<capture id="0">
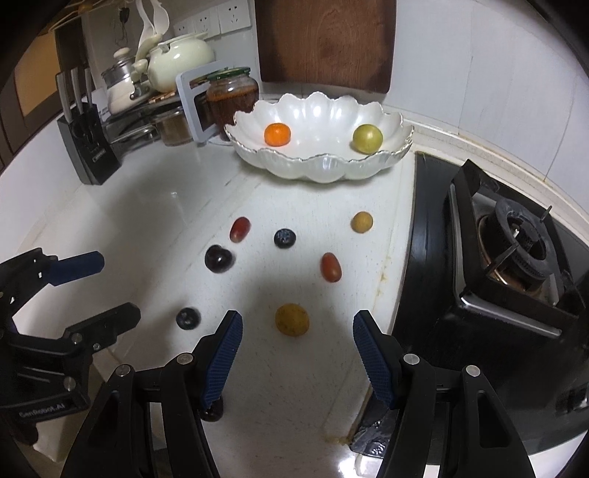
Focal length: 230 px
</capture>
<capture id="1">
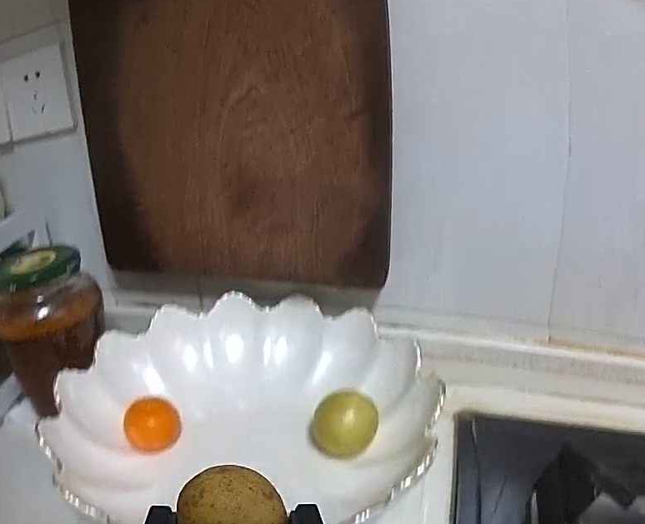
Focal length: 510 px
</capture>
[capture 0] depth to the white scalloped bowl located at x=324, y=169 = 23 centimetres
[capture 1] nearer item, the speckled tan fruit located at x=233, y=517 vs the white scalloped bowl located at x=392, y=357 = the speckled tan fruit
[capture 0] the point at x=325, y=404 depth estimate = 14 centimetres
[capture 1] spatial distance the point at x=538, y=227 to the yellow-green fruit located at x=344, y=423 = 23 centimetres
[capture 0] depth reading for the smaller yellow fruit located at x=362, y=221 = 23 centimetres
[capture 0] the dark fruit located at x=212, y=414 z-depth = 12 centimetres
